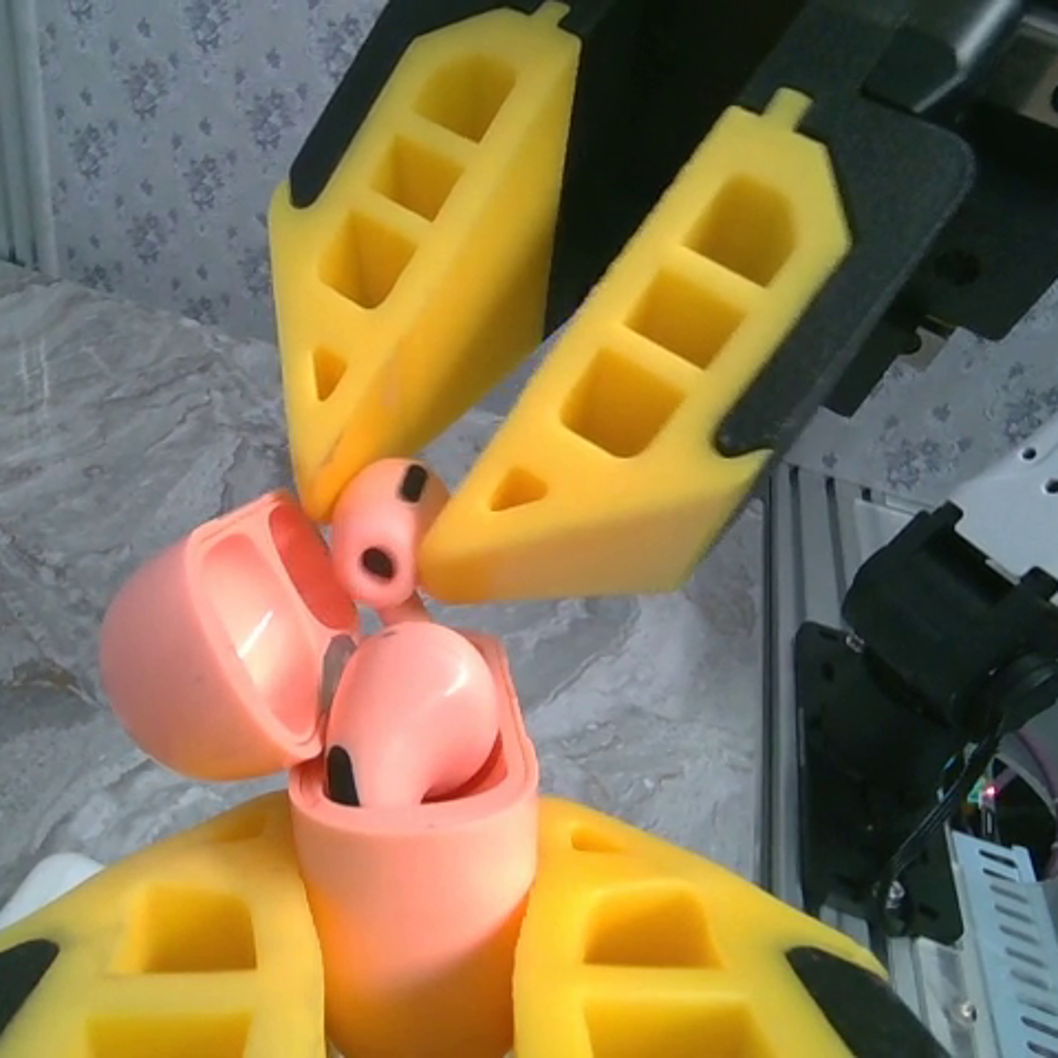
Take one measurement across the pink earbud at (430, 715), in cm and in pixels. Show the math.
True size: about 1.4 cm
Edge pixels: (329, 715), (497, 715)
Size in pixels = 497 - 329 = 168 px
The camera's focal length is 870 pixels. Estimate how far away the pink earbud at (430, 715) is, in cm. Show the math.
Depth = focal length * true size / size in pixels = 870 * 1.4 / 168 = 7.2 cm
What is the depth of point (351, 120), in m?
0.109
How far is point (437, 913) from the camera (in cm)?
6.6
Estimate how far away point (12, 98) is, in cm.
75.6
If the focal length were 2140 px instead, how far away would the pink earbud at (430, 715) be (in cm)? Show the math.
Depth = focal length * true size / size in pixels = 2140 * 1.4 / 168 = 17.8 cm
